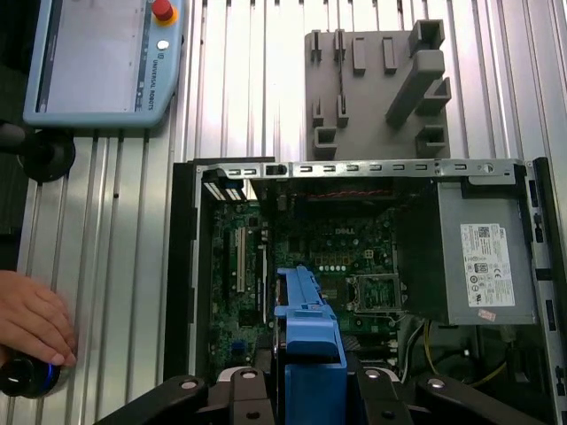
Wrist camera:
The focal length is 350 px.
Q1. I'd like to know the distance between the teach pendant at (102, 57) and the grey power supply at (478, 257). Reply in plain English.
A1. Straight-line distance, the teach pendant at (102, 57) to the grey power supply at (478, 257): 0.576 m.

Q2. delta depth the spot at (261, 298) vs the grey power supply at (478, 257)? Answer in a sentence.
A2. The range offset of the spot at (261, 298) beyond the grey power supply at (478, 257) is 0.069 m.

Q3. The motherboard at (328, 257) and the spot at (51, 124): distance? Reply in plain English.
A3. Straight-line distance, the motherboard at (328, 257) to the spot at (51, 124): 0.451 m.

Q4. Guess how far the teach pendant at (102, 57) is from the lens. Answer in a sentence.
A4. In camera coordinates, the teach pendant at (102, 57) has a depth of 0.532 m.

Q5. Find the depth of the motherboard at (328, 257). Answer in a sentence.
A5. The motherboard at (328, 257) sits 0.475 m from the camera.

